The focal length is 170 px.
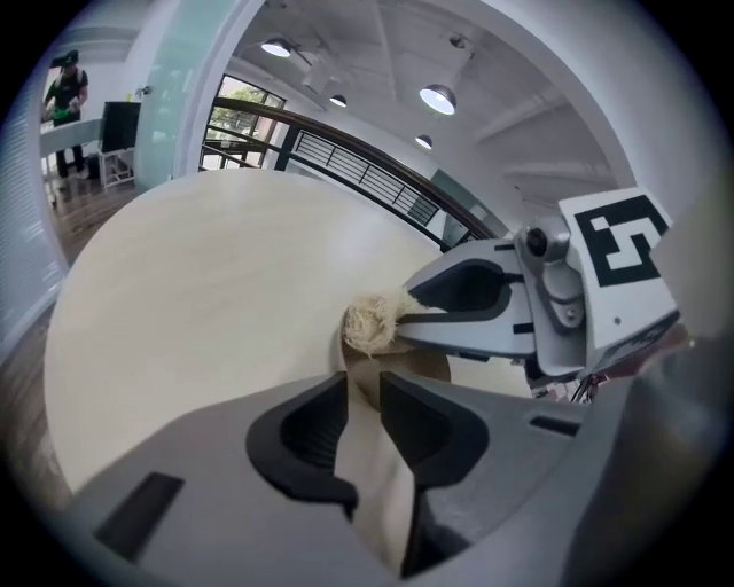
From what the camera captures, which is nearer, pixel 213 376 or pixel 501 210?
pixel 213 376

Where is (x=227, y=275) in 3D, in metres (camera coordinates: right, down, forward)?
(-0.150, -0.016, 0.159)

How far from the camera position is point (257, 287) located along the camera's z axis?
170mm

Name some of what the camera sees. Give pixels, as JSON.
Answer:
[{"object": "bowl", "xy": [414, 362]}]

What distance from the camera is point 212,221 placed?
19.5 cm

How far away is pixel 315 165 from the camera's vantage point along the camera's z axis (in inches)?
33.93

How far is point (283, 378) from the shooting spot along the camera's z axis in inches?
5.02

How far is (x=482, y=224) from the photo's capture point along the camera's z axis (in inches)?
32.91

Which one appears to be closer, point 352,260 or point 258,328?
point 258,328

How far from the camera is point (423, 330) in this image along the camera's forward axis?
11.7 centimetres

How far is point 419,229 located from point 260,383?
103.1cm

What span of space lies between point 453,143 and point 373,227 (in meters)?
5.97

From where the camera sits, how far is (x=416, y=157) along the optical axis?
15.176 feet

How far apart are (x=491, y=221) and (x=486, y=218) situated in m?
0.23

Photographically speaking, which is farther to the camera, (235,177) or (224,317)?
(235,177)

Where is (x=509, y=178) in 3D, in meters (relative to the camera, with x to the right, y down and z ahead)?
(4.483, -3.481, 3.857)

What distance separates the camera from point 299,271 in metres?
0.22

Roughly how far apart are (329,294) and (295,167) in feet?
23.59
